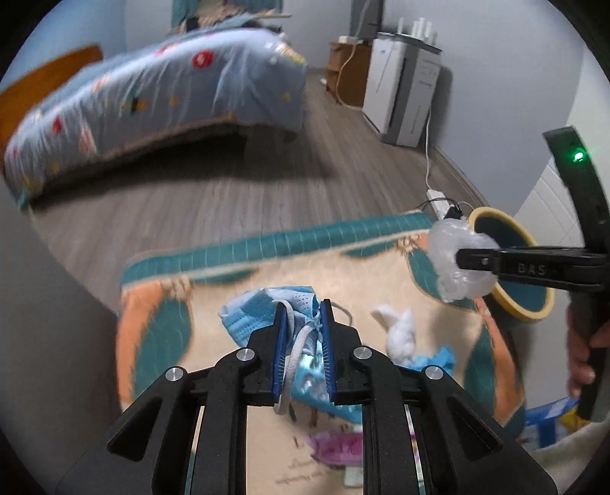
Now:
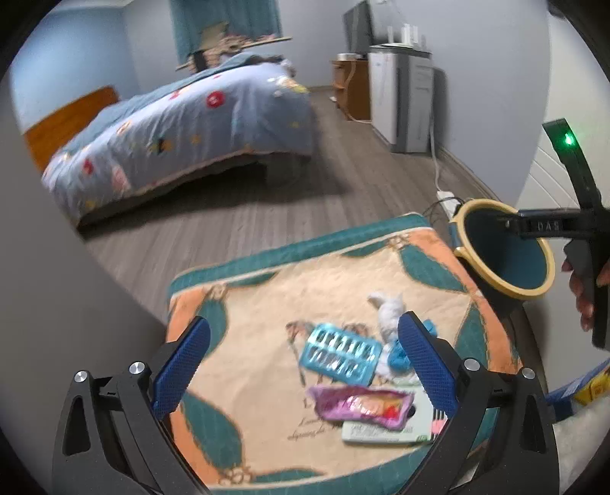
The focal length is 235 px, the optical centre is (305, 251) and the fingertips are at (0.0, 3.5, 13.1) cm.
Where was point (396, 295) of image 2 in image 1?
[406, 311]
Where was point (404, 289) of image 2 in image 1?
[413, 303]
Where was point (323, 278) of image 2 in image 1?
[317, 282]
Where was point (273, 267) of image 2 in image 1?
[252, 262]
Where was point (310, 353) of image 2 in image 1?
[303, 381]
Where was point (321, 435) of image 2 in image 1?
[318, 479]
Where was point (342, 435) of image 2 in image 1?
[345, 480]
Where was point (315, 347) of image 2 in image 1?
[309, 374]
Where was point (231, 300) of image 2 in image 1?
[197, 302]
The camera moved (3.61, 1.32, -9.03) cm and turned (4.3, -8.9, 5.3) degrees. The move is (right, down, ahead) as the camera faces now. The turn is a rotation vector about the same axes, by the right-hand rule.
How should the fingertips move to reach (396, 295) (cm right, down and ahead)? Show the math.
In image 1: (406, 311)
Lens distortion: small
With the camera's turn undone = (406, 311) rotated by (-4.3, 8.9, -5.3) degrees = (462, 324)
Disparity in x = 462 - 396 = 66 px
Pixels from centre = 462 - 305 = 157 px
Depth = (focal length * move right - pixels from centre * move ahead) / disparity = (235 * 3.61 - 157 * (-9.03)) / 66 = (848.35 - (-1417.71)) / 66 = 2266.06 / 66 = 34.3 cm
Right of the camera ≈ 14.3 cm
Down from the camera ≈ 6.9 cm
Offset = (right, down, depth) - fingertips = (14.3, 6.9, 34.3) - (0.0, 3.5, 13.1) = (14.3, 3.4, 21.2) cm
If I closed now, would that point be between the fingertips? no
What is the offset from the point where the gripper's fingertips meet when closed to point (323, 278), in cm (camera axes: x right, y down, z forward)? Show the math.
In image 1: (317, 282)
Lens distortion: small
With the camera's turn undone = (317, 282) rotated by (-4.3, 8.9, -5.3) degrees = (358, 298)
Disparity in x = 358 - 323 = 35 px
Pixels from centre = 358 - 305 = 53 px
Depth = (focal length * move right - pixels from centre * move ahead) / disparity = (235 * 3.61 - 53 * (-9.03)) / 35 = (848.35 - (-478.59)) / 35 = 1326.94 / 35 = 37.9 cm
Right of the camera = (x - centre x) * depth / focal length = (323 - 305) * 37.9 / 235 = 2.9 cm
Down from the camera = (y - centre y) * depth / focal length = (278 - 251) * 37.9 / 235 = 4.4 cm
Offset = (right, down, depth) - fingertips = (2.9, 4.4, 37.9) - (0.0, 3.5, 13.1) = (2.9, 0.9, 24.8) cm
If I closed now, would that point be between the fingertips? no
